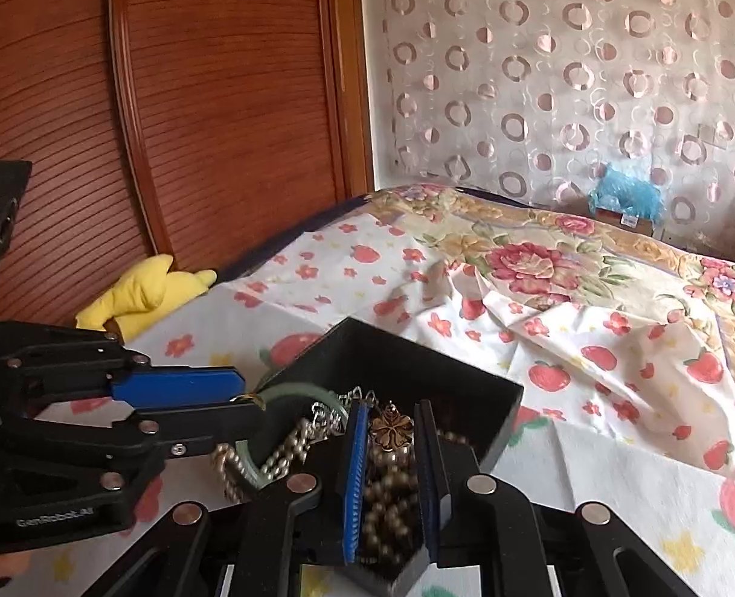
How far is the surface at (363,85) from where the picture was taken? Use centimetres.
194.7
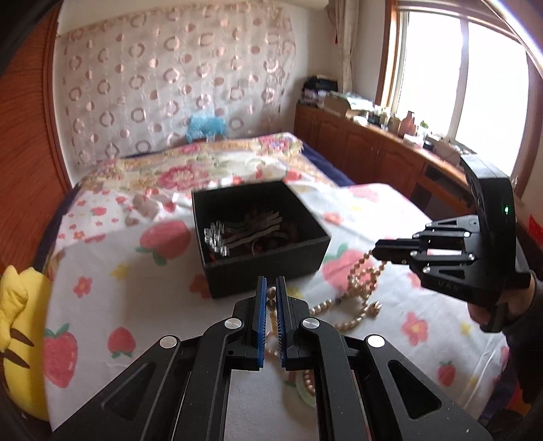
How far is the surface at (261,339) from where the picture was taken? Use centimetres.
7.0
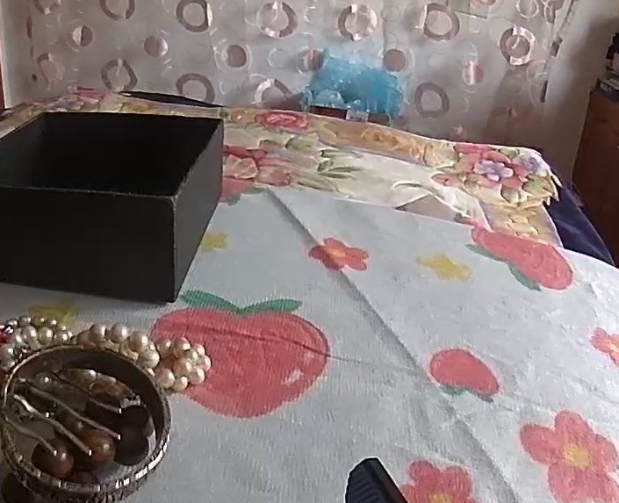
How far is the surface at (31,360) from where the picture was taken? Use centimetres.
16.4
